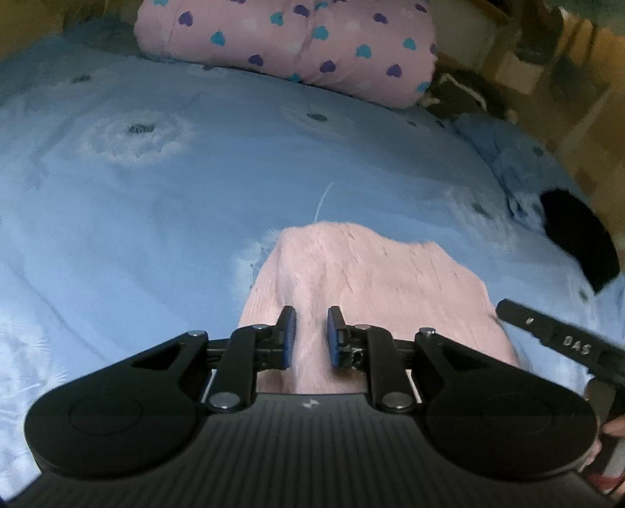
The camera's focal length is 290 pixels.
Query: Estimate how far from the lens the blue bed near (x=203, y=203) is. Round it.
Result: About 0.29 metres.
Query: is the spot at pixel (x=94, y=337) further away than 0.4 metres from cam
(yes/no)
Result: No.
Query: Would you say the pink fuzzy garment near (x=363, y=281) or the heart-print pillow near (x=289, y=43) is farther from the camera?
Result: The heart-print pillow.
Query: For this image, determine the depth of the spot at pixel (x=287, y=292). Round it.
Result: About 0.19 metres.
